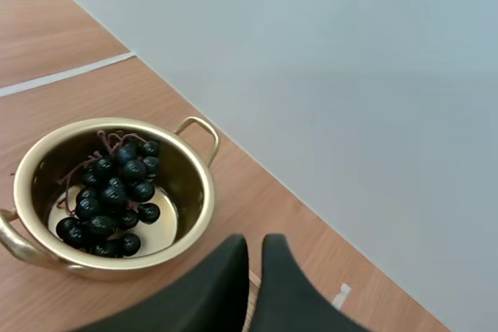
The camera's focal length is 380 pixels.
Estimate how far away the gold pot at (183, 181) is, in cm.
36.1
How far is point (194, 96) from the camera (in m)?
0.535
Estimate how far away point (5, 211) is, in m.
0.269
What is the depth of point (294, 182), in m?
0.511
